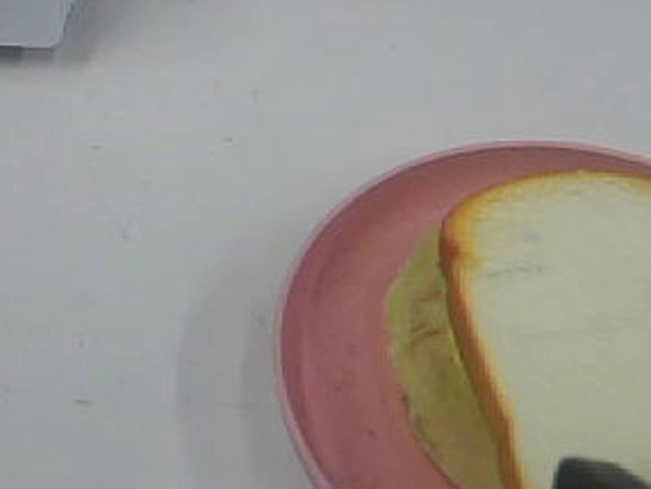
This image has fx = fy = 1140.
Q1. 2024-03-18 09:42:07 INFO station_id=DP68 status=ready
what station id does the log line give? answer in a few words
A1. DP68

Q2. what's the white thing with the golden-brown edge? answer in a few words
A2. a slice of bread

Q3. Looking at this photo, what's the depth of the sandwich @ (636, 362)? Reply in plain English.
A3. 37.6cm, roughly.

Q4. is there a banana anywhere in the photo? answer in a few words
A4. no, there isn't

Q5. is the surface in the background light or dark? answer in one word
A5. light

